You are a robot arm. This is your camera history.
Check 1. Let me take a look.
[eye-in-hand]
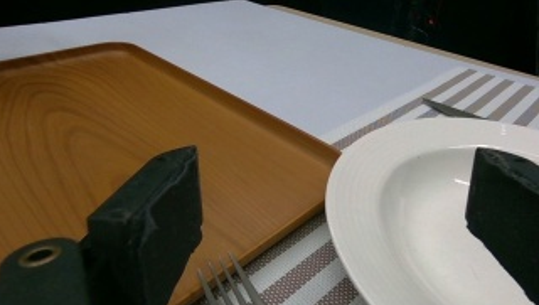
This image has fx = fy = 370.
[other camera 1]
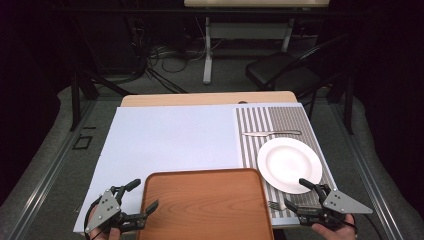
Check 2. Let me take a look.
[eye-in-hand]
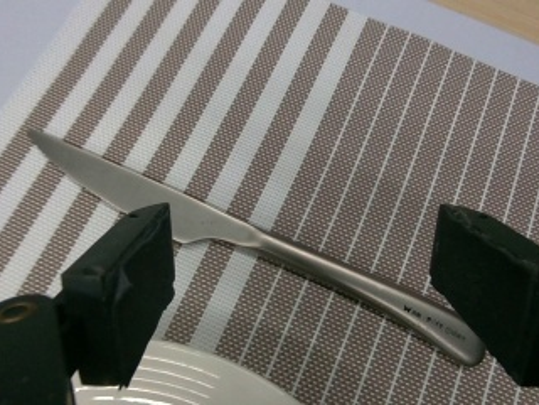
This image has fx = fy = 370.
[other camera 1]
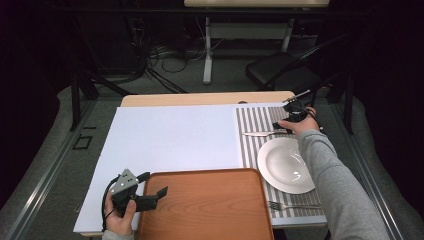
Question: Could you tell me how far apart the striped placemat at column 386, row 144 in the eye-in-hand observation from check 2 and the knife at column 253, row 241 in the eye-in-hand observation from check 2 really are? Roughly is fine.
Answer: About 8 centimeters

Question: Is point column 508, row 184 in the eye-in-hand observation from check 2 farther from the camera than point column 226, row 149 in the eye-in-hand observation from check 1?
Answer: No

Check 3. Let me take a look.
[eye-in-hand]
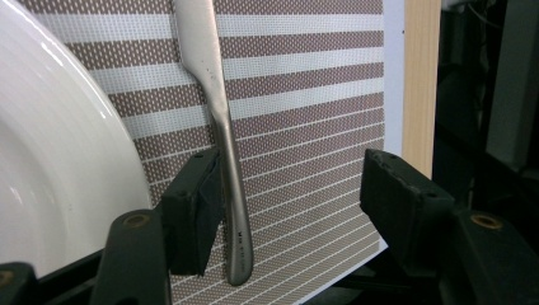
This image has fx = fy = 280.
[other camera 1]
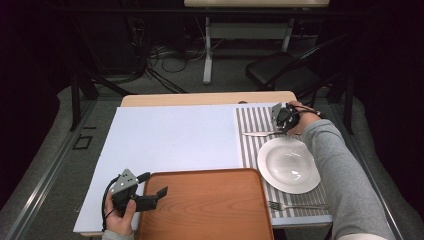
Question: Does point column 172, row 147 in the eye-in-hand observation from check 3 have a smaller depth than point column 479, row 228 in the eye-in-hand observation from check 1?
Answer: No

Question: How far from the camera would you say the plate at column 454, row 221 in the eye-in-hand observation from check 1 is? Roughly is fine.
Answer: About 22 centimeters

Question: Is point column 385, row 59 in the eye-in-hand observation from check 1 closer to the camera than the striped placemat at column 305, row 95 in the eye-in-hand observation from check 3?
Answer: No

